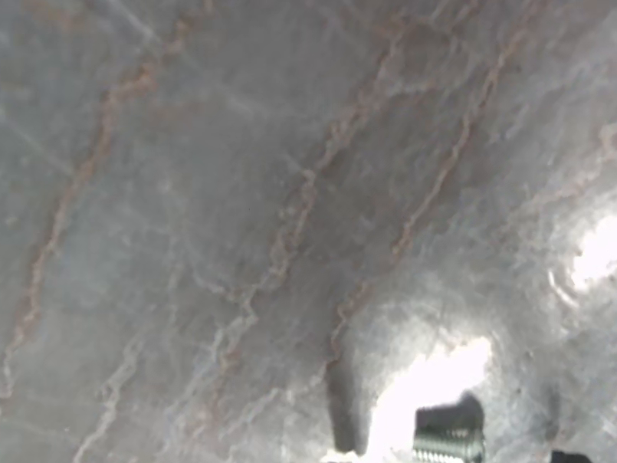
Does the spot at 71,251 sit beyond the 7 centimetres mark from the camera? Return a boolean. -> true
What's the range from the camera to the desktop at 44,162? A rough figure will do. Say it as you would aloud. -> nine centimetres
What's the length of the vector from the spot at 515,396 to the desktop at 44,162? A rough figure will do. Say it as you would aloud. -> nine centimetres
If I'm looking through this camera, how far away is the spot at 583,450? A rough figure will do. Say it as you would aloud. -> ten centimetres
